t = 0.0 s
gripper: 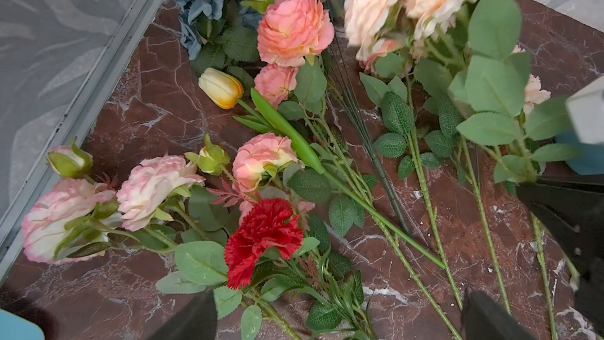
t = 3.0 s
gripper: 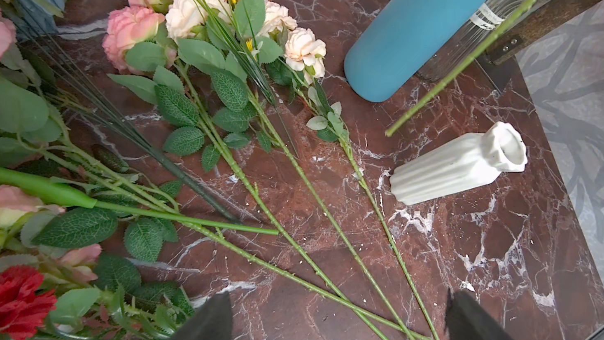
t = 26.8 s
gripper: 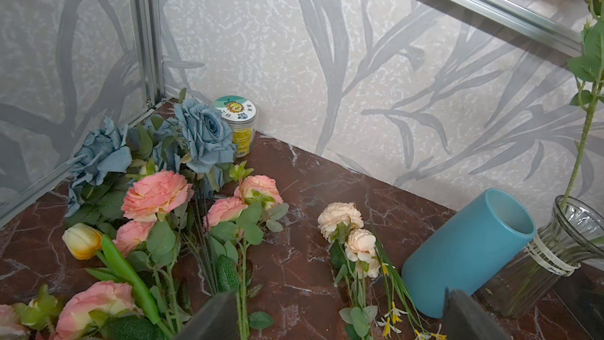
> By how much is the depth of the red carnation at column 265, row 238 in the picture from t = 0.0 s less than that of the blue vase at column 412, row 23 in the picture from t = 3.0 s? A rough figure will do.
127mm.
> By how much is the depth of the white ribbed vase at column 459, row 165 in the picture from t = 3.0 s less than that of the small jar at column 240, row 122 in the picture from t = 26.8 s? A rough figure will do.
190mm.
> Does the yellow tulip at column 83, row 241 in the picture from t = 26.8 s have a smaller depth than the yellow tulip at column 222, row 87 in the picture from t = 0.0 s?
No.
